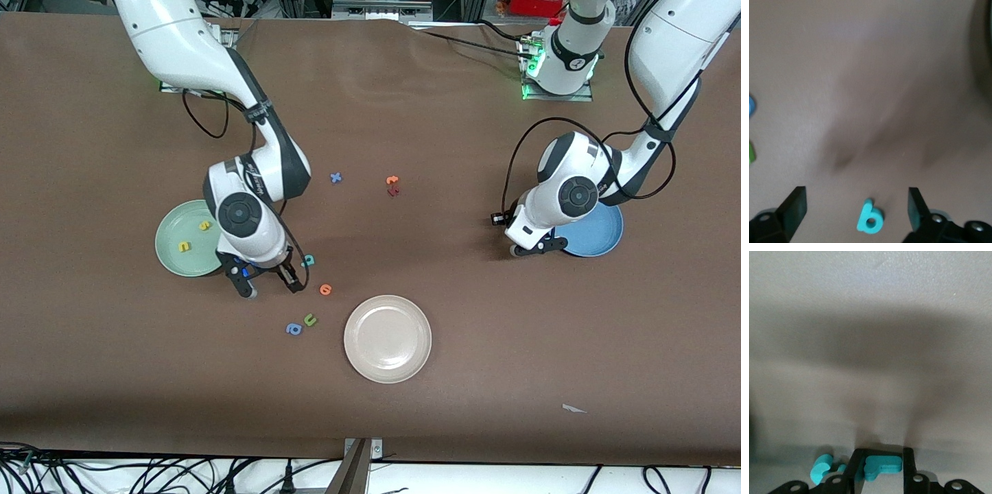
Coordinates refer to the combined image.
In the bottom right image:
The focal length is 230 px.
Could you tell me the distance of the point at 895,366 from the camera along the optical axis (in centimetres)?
13.1

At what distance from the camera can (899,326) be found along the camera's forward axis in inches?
4.85

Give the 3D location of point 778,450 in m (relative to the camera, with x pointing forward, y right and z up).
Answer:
(0.160, -0.062, -0.054)

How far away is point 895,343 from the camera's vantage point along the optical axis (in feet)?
0.415

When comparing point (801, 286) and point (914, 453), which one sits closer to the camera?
point (801, 286)

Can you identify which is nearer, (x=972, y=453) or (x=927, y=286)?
(x=927, y=286)

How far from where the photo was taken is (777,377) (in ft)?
0.462

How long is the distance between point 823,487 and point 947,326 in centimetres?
10.5

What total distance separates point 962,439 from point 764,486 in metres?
0.147

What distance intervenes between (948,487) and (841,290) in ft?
0.370

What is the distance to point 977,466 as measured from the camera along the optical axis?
152 millimetres

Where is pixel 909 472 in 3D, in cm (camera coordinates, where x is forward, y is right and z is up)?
(12.4, 2.2, -5.7)

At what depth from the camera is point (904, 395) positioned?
13.7cm

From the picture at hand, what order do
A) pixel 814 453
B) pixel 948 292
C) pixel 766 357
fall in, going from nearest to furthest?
pixel 948 292
pixel 766 357
pixel 814 453

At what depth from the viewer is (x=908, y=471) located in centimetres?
12.5

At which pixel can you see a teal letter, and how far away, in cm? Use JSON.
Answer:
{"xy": [884, 465], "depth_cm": 14.6}

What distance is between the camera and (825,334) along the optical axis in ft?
0.423
